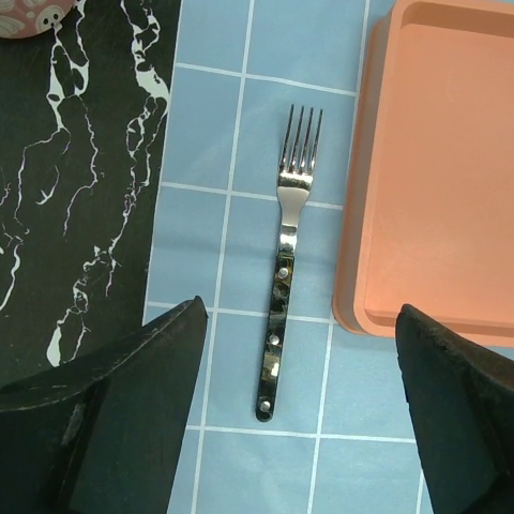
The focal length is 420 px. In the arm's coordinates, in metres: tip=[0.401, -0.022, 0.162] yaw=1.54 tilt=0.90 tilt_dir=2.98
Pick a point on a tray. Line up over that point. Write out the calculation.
Tray: pixel (499, 209)
Where the gripper would land: (271, 291)
Offset right in the image ≈ 0.164 m
Offset up in the image ≈ 0.058 m
Image right, in the arm's axes = (cos(yaw), sin(yaw)) = (cos(1.54), sin(1.54)) = (0.031, 1.000)
Image up, in the arm's axes = (-sin(yaw), cos(yaw)) = (-1.000, 0.031)
Move = offset right · image right + offset up · image up = 0.164 · (0.031, 1.000) + 0.058 · (-1.000, 0.031) = (-0.053, 0.166) m
Target = tip + move = (0.401, -0.022) + (-0.053, 0.166) = (0.348, 0.144) m
Length of the move = √((-0.053)² + 0.166²) = 0.174 m
Lined up before moving (within 0.02 m)? 0.174 ≥ 0.02, so no
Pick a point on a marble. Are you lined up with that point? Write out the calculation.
Marble: pixel (69, 102)
Where the gripper would land: (271, 291)
Offset right in the image ≈ -0.133 m
Offset up in the image ≈ 0.125 m
Image right, in the arm's axes = (cos(yaw), sin(yaw)) = (cos(1.54), sin(1.54)) = (0.031, 1.000)
Image up, in the arm's axes = (-sin(yaw), cos(yaw)) = (-1.000, 0.031)
Move = offset right · image right + offset up · image up = -0.133 · (0.031, 1.000) + 0.125 · (-1.000, 0.031) = (-0.129, -0.129) m
Target = tip + move = (0.401, -0.022) + (-0.129, -0.129) = (0.272, -0.151) m
Length of the move = √((-0.129)² + (-0.129)²) = 0.182 m
Lined up (within 0.02 m)? 0.182 ≥ 0.02, so no
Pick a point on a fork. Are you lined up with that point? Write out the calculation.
Fork: pixel (297, 160)
Where the gripper would land: (271, 291)
Offset right in the image ≈ 0.018 m
Offset up in the image ≈ 0.091 m
Image right, in the arm's axes = (cos(yaw), sin(yaw)) = (cos(1.54), sin(1.54)) = (0.031, 1.000)
Image up, in the arm's axes = (-sin(yaw), cos(yaw)) = (-1.000, 0.031)
Move = offset right · image right + offset up · image up = 0.018 · (0.031, 1.000) + 0.091 · (-1.000, 0.031) = (-0.090, 0.021) m
Target = tip + move = (0.401, -0.022) + (-0.090, 0.021) = (0.311, -0.001) m
Length of the move = √((-0.090)² + 0.021²) = 0.092 m
Lined up (within 0.02 m)? 0.092 ≥ 0.02, so no
